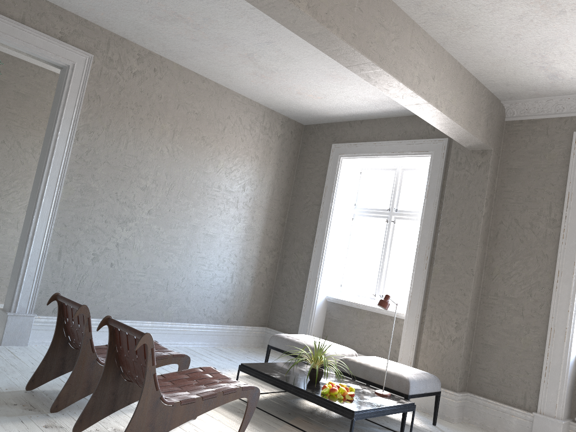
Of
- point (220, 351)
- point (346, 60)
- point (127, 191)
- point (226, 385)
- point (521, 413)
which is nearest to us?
point (226, 385)

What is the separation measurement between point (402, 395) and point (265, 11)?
3.25m

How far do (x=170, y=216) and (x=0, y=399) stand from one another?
9.44ft

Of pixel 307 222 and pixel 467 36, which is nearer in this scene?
pixel 467 36

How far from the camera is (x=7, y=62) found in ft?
21.8

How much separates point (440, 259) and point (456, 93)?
1752 millimetres

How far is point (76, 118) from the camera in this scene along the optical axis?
5036 mm

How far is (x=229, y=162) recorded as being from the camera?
256 inches

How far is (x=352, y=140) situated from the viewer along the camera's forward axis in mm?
6730

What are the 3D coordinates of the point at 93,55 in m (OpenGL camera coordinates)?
(-2.22, 1.65, -5.12)

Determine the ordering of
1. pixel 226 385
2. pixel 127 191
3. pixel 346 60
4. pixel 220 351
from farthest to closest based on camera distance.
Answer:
1. pixel 220 351
2. pixel 127 191
3. pixel 346 60
4. pixel 226 385

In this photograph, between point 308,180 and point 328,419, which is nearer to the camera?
point 328,419

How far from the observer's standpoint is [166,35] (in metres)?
5.10

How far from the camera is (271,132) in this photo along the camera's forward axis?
22.9 ft

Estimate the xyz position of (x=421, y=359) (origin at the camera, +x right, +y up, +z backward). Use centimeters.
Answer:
(117, -150, -522)

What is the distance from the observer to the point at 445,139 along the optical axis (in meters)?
5.73

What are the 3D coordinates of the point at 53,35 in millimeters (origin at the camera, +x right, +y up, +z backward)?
(-2501, 1759, -4860)

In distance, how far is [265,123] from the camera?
271 inches

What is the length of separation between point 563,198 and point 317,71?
2.78 metres

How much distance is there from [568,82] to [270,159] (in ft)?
12.6

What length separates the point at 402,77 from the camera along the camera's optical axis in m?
3.89

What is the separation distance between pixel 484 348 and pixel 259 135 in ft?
12.8

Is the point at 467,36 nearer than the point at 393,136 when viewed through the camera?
Yes
